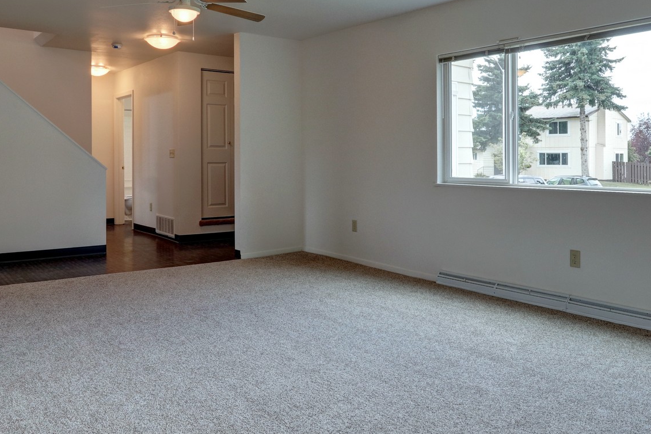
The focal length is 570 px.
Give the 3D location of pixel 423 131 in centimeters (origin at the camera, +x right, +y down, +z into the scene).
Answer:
(90, -79, 511)

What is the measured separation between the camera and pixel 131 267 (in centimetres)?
583

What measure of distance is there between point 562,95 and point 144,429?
11.6 ft

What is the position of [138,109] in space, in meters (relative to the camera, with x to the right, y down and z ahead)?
(-2.74, -1.61, 8.32)

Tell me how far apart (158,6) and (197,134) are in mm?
2564

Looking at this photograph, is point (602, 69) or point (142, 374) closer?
point (142, 374)

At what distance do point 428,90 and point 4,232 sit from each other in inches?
181

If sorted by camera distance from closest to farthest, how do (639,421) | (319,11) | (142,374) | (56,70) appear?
1. (639,421)
2. (142,374)
3. (319,11)
4. (56,70)

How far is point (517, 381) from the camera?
9.31 feet

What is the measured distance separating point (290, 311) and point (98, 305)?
145cm

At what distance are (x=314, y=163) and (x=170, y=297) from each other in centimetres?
246

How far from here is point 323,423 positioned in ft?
7.98

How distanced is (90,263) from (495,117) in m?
4.32

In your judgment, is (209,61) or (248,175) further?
(209,61)

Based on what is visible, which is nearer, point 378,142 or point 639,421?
point 639,421

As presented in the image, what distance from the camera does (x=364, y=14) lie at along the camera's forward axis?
5209 millimetres

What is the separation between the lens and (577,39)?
3.94 m

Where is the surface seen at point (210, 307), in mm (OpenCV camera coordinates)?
(-830, 646, 4242)

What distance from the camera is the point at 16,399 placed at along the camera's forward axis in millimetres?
2714

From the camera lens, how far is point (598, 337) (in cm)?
349

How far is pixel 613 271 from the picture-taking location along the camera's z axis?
385 cm

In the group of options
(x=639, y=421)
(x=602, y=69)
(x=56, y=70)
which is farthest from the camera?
(x=56, y=70)

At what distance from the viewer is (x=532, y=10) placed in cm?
416
